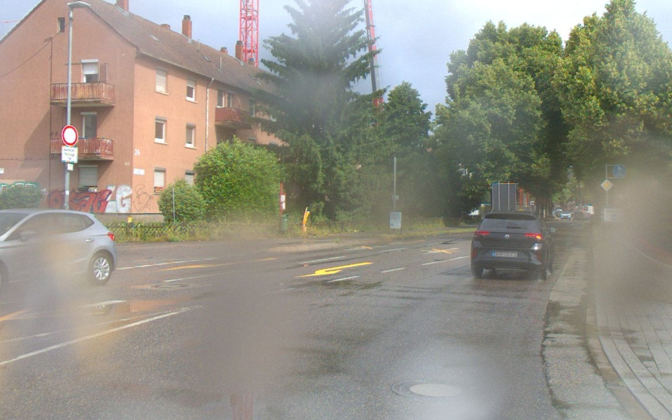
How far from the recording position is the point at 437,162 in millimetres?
69683

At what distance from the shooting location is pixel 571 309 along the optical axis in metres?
16.1

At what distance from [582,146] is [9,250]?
28290 millimetres

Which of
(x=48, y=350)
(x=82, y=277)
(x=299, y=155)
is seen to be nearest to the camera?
(x=48, y=350)

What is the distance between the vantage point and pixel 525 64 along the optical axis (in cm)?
6477

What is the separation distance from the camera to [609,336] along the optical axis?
9.66 m

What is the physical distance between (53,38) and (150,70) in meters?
5.66

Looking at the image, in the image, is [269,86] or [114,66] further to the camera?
[269,86]

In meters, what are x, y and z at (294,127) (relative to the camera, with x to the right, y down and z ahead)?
(-2.64, -5.01, 48.59)

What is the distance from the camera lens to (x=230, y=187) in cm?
4374

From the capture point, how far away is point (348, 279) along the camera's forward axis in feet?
54.7

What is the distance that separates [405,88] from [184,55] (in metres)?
27.7

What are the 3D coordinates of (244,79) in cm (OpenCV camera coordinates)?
(-693, -942, 5795)

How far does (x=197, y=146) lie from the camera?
48.3m

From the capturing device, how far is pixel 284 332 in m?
9.48

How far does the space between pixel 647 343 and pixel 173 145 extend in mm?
39240

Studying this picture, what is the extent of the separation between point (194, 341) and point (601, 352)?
15.3 feet

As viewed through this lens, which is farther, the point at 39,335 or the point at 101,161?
the point at 101,161

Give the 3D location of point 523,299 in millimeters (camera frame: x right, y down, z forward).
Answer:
(4131, 1888, 16555)

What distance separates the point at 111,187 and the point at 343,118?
14969mm

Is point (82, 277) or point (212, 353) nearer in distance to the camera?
point (212, 353)

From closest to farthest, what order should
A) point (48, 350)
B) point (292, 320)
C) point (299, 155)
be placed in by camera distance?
point (48, 350), point (292, 320), point (299, 155)

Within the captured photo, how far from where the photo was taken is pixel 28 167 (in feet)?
144
